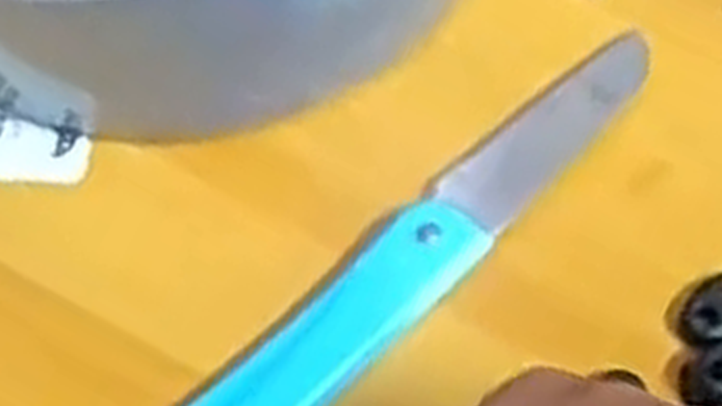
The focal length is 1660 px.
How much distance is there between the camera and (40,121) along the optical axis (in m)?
0.45

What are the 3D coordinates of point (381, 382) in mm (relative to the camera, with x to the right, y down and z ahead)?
(5, 43, 397)

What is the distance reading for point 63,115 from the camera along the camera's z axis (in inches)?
17.60

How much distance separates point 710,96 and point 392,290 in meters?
0.10

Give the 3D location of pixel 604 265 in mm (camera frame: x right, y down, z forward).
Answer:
(61, 16, 412)

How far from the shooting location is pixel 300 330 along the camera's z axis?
1.312ft

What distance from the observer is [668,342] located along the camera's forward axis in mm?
402

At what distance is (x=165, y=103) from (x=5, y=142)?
4.5cm

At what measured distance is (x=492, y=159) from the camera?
0.43m

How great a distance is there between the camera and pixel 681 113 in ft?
1.41

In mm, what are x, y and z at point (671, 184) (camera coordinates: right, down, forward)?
(79, -5, 420)

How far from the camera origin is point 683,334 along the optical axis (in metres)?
0.40

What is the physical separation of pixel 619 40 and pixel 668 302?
0.08m

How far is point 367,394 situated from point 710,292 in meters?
0.09

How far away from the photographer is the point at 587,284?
0.41m

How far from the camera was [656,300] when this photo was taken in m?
0.41

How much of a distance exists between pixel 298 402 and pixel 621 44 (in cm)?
13.2
